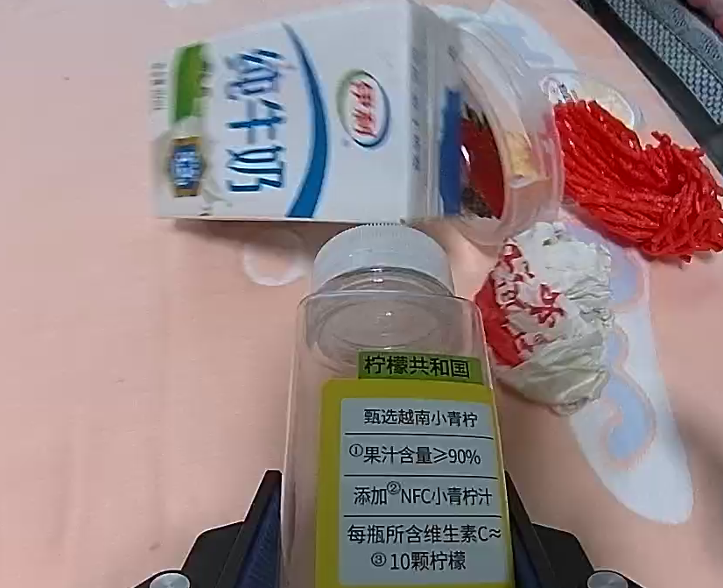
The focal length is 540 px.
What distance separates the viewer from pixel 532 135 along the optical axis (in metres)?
0.173

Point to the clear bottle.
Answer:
(403, 499)

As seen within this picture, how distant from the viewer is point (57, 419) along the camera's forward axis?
0.158 meters

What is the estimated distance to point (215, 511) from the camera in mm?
149

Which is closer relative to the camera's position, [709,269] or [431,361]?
[431,361]

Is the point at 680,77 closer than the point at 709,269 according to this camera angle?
No

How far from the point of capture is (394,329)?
0.368 ft

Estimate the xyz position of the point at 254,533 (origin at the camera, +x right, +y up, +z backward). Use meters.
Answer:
(-0.020, -0.044, -0.091)

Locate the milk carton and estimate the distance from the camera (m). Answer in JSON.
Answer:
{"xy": [289, 122], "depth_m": 0.155}

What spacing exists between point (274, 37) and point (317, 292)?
83mm

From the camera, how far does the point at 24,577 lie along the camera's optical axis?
0.125m

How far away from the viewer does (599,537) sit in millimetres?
159

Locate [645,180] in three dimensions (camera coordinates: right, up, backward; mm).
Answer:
(131, 55, -223)

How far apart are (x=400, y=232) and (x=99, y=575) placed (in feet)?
0.435

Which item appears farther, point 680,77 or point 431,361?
point 680,77

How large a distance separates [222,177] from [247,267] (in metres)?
0.042

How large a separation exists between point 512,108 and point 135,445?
0.542 ft

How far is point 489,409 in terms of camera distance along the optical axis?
0.099 metres

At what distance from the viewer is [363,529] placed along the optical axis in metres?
0.083
